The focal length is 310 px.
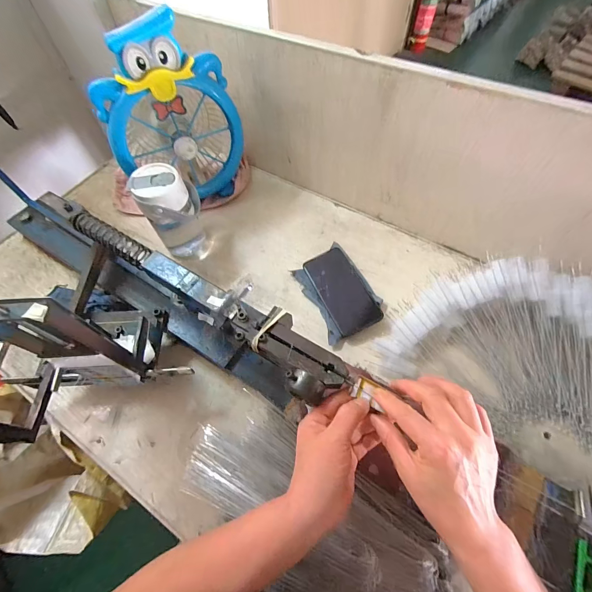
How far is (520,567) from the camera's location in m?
0.237

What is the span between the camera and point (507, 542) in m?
0.244

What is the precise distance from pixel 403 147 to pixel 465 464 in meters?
0.457

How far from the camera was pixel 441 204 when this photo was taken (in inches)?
21.70

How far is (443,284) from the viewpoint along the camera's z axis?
19.22 inches

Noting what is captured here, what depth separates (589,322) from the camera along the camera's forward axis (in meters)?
0.453

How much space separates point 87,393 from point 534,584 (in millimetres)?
565

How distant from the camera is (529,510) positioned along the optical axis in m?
0.355

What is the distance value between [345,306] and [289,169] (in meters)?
0.345

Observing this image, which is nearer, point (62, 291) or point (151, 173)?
point (151, 173)

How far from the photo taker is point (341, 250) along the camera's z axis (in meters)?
0.590

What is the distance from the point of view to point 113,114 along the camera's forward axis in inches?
19.30

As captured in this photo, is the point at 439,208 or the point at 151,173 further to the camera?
the point at 439,208

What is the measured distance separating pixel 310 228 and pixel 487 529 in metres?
0.514

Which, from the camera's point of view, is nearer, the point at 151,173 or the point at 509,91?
the point at 509,91

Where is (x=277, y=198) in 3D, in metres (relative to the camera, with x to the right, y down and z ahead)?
(-0.040, -0.211, 0.677)

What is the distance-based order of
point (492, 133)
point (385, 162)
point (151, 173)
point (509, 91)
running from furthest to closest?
point (385, 162) > point (151, 173) > point (492, 133) > point (509, 91)

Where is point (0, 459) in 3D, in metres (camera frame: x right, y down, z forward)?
(-0.451, 0.249, 0.478)

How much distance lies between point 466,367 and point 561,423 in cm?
14.0

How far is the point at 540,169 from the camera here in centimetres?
42.5

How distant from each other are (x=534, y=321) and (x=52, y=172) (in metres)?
1.289

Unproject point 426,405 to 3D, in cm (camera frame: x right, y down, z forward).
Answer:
(11.8, 10.0, 28.4)

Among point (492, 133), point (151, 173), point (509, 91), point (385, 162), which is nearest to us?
point (509, 91)
